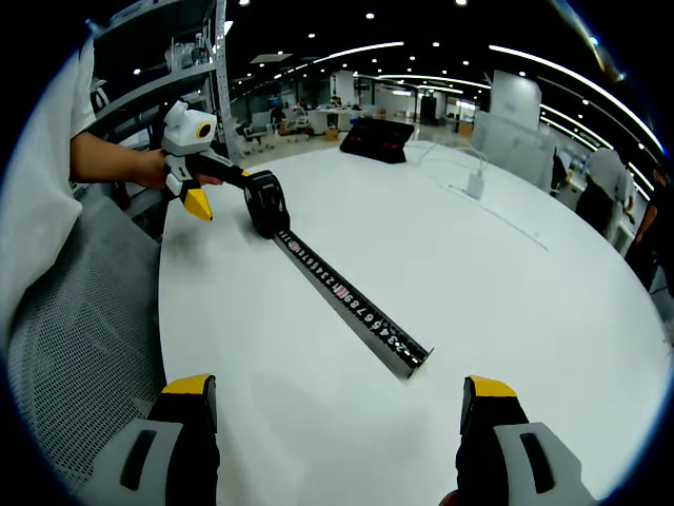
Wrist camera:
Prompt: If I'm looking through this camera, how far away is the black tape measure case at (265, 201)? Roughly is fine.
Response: It's roughly 0.28 meters from the lens.

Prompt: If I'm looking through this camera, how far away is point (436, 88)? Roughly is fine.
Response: It's roughly 4.01 meters from the lens.

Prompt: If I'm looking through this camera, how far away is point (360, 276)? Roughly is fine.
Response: It's roughly 0.23 meters from the lens.

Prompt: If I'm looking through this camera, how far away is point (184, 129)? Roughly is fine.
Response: It's roughly 0.20 meters from the lens.

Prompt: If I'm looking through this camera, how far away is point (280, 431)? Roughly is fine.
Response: It's roughly 0.13 meters from the lens.

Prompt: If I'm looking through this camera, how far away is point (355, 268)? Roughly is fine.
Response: It's roughly 0.24 meters from the lens.

